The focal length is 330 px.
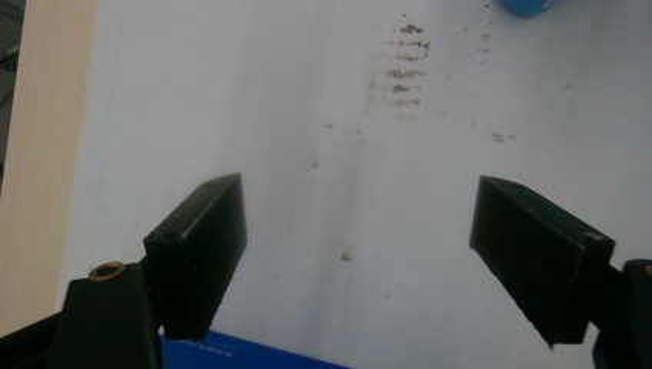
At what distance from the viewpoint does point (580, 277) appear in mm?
66

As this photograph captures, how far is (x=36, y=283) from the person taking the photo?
1.034 feet

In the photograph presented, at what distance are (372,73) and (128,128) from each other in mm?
209

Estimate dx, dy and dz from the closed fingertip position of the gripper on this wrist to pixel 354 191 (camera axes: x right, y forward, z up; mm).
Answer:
(12, 144, 2)

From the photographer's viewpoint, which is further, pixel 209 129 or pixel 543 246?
pixel 209 129

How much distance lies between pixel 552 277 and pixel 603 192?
0.723ft

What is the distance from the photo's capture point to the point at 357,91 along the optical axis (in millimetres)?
256

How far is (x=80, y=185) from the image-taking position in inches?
11.39

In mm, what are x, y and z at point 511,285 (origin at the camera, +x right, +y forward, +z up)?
(48, 86, -26)

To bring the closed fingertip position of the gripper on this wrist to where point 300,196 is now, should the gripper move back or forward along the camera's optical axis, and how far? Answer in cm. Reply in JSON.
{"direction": "forward", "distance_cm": 14.9}

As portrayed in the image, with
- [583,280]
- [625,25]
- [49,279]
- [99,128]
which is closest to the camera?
[583,280]

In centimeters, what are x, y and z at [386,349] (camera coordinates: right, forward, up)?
(4.6, 25.6, -12.7)

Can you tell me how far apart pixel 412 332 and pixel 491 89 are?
19.1 centimetres

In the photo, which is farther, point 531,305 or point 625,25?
point 625,25

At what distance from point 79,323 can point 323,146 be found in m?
0.216

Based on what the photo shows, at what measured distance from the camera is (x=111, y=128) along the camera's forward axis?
0.284 metres

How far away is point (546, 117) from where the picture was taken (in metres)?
0.239

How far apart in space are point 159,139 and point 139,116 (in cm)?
2.7

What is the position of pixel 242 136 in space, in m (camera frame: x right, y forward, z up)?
(-0.068, 0.268, 0.039)

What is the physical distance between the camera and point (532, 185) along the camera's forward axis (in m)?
0.241

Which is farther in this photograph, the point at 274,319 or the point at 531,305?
the point at 274,319

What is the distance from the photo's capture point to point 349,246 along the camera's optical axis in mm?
258

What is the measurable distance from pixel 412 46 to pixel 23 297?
0.418 metres

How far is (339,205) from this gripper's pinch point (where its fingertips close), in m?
0.145

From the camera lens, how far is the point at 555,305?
7.1cm

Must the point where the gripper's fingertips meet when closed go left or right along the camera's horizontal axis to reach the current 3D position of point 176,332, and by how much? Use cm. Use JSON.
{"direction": "left", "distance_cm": 4.3}

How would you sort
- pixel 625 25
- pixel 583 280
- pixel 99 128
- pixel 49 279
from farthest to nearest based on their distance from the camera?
1. pixel 49 279
2. pixel 99 128
3. pixel 625 25
4. pixel 583 280
